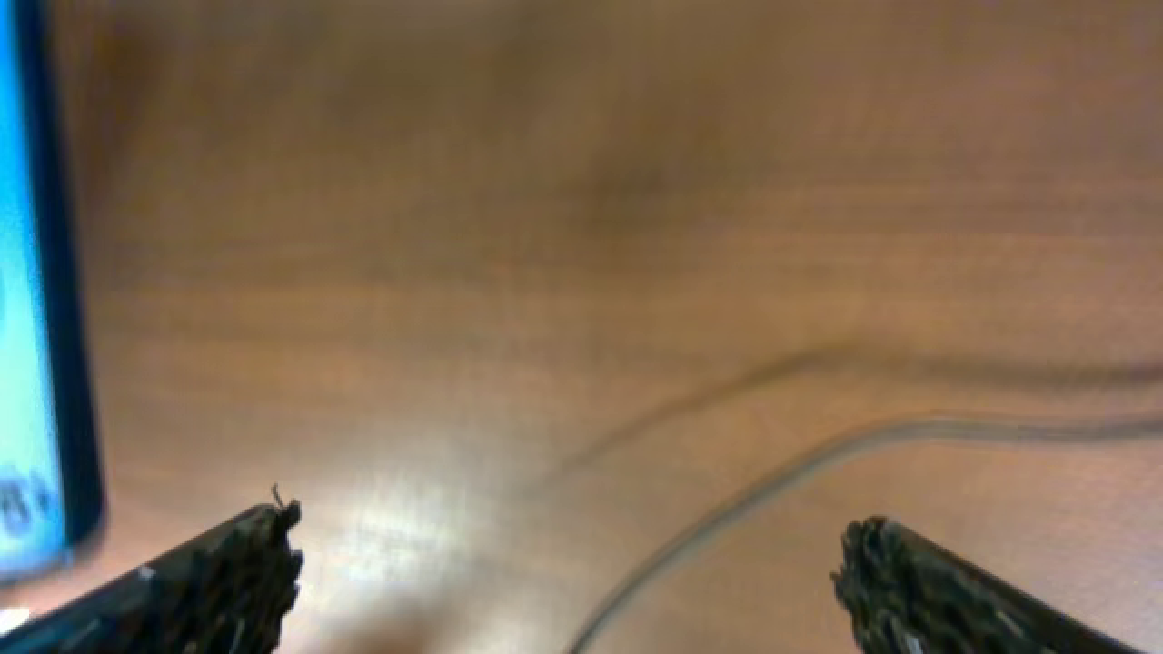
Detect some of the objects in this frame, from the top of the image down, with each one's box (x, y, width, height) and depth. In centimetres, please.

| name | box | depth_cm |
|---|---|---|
| blue smartphone | [0, 0, 105, 583] | 10.9 |
| gray cable | [565, 416, 598, 238] | 25.6 |

